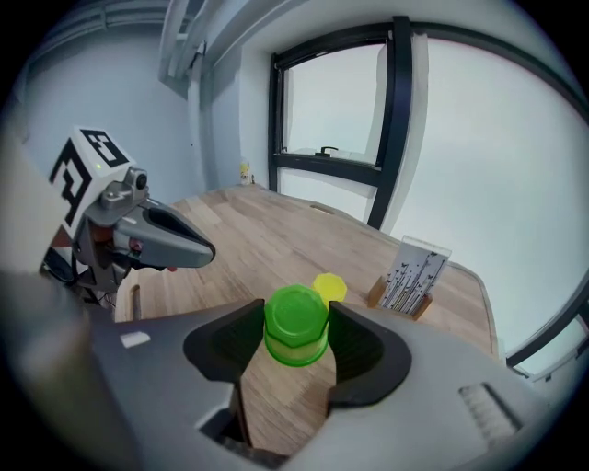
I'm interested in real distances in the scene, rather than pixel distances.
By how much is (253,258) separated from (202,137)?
61.05 inches

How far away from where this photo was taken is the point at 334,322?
8.2 cm

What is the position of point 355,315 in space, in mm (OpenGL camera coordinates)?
(33, -47, -68)

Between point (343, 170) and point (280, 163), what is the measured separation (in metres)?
0.578

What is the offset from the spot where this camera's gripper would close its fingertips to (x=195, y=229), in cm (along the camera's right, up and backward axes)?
(-11.7, 5.7, -4.2)

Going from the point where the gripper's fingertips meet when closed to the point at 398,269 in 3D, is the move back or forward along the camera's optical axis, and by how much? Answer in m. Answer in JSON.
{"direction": "forward", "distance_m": 0.087}

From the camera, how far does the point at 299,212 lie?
0.570 metres

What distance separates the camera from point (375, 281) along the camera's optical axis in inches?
11.06

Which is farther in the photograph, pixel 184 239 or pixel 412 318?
pixel 412 318

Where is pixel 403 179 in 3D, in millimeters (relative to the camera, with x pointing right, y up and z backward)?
(560, 279, -599)

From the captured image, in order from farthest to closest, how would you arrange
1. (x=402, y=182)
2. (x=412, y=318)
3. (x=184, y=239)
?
1. (x=402, y=182)
2. (x=412, y=318)
3. (x=184, y=239)

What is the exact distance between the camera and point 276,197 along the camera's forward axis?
720 millimetres

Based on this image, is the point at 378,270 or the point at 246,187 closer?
the point at 378,270

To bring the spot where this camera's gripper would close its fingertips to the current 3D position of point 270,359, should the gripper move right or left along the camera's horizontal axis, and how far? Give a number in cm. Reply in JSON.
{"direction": "left", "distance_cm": 3.1}

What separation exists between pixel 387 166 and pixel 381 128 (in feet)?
0.763

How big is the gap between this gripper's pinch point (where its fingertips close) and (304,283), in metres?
0.179

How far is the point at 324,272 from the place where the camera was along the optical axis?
303mm

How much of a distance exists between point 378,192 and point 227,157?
1.203 meters

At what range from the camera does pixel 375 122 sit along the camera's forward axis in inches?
22.45

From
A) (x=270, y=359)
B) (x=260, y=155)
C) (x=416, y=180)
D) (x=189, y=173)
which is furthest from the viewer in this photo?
(x=189, y=173)

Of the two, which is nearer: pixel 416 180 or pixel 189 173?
pixel 416 180

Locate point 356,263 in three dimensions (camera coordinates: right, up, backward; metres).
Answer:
(0.150, -0.077, -0.328)

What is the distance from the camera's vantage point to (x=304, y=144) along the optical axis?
95.6 centimetres

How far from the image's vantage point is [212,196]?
73.7cm

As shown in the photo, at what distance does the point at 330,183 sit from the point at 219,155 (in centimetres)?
113.6

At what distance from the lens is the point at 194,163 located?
118.3cm

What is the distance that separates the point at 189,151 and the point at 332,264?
5.614 feet
